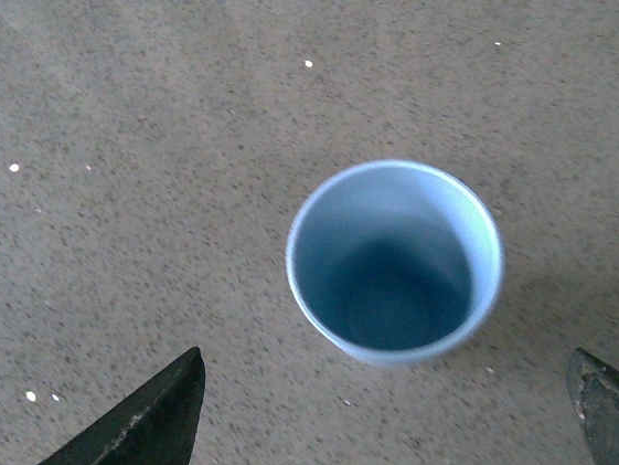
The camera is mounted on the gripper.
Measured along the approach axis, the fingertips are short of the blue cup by 0.129 m.
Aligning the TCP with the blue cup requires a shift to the right.
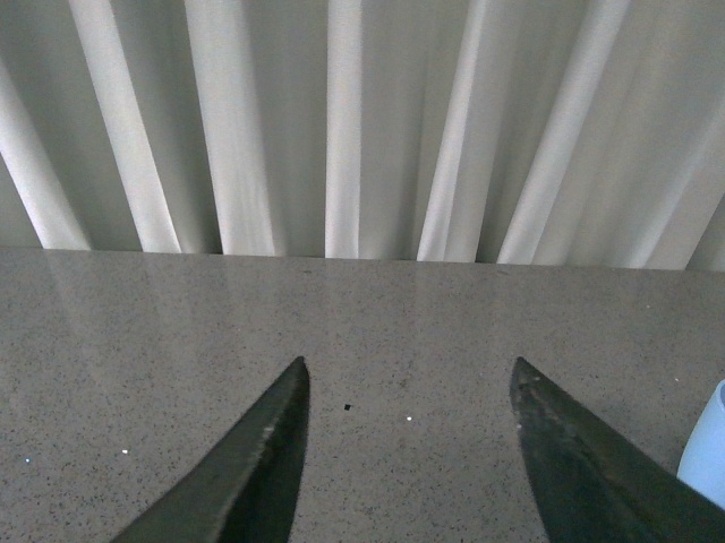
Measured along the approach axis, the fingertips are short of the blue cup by 0.141 m.
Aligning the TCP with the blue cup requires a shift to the right.
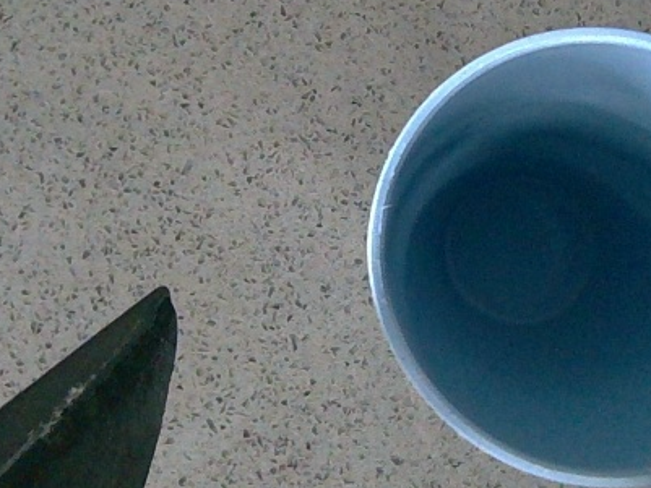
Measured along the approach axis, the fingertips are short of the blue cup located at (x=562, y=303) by 0.082 m.
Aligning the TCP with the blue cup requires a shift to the right.
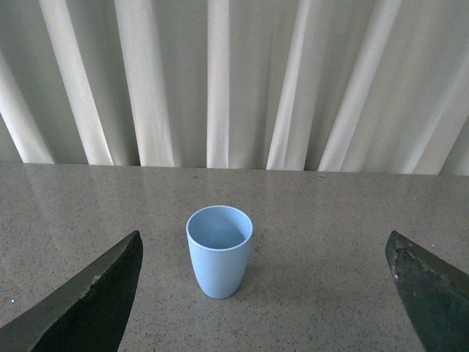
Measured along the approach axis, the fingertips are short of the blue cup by 0.227 m.
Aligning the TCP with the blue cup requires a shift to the left.
